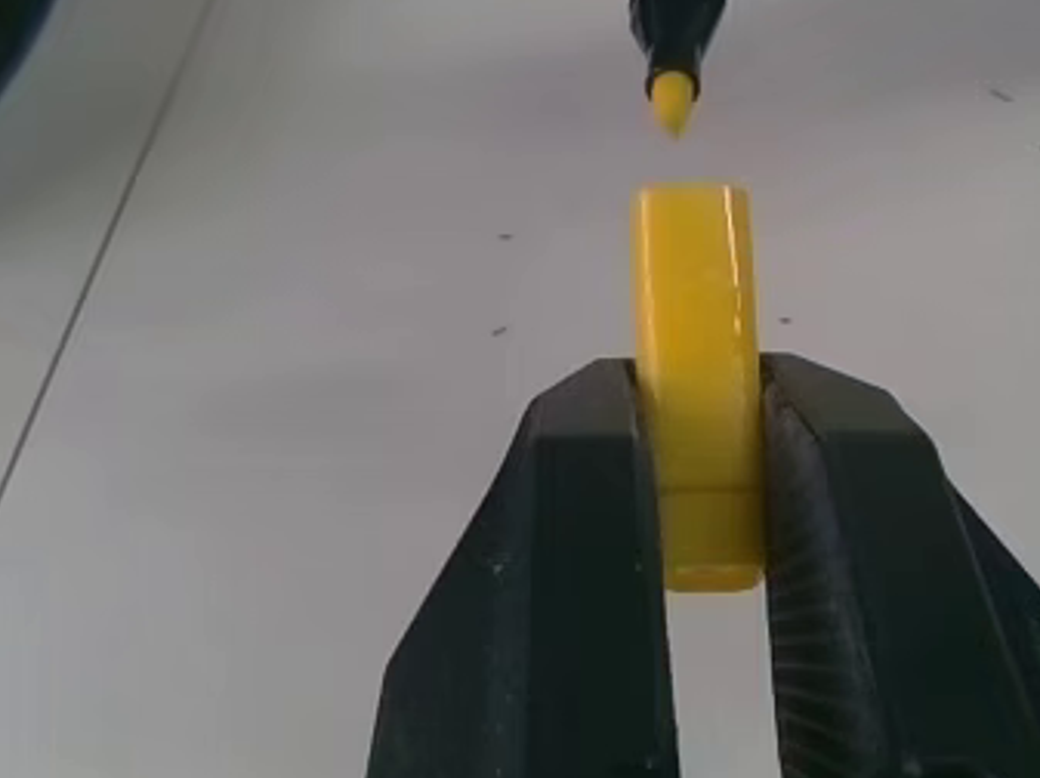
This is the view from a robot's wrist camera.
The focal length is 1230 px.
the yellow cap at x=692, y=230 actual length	32 millimetres
